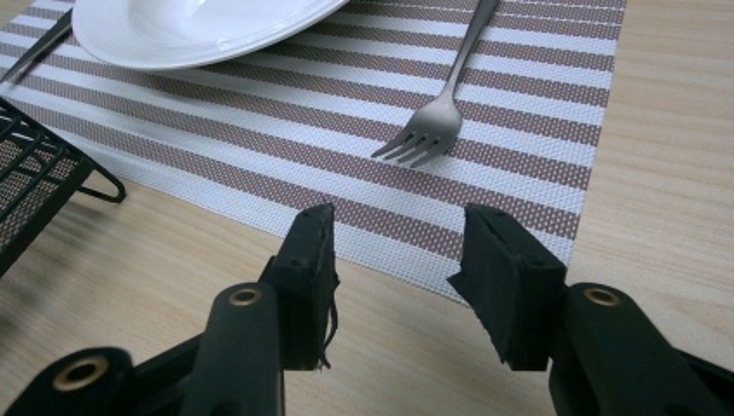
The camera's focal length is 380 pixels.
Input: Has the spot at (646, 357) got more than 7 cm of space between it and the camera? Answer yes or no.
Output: no
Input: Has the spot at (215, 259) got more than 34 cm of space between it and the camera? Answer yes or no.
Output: no
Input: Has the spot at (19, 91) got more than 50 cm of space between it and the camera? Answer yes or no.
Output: no
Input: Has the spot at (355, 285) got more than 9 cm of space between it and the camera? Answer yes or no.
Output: yes
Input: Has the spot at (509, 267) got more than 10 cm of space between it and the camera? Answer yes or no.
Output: no
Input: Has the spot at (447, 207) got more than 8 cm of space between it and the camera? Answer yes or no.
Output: yes
